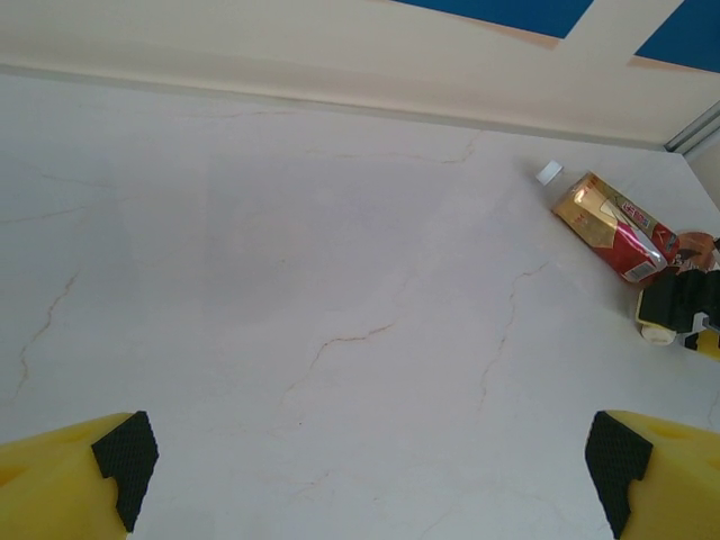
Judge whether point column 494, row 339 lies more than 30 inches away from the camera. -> no
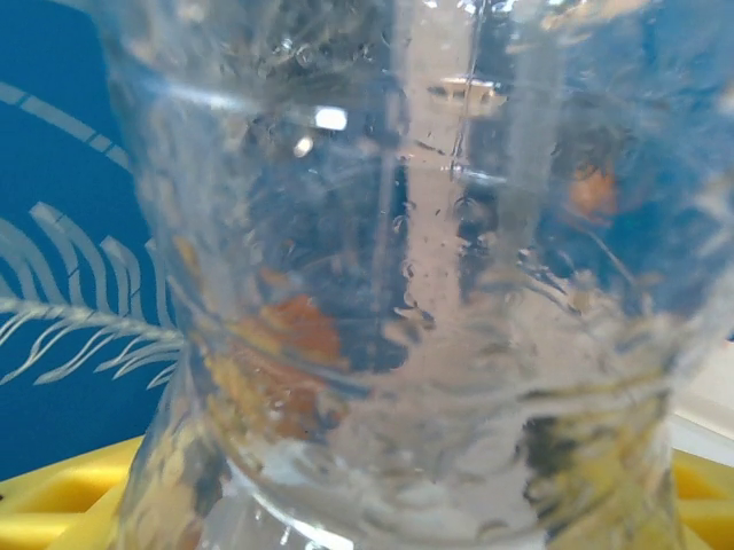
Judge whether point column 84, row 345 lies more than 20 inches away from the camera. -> no
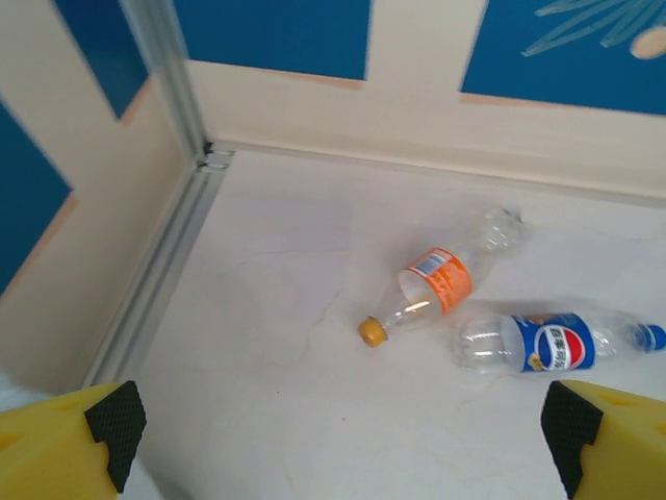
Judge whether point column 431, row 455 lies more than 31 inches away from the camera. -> no
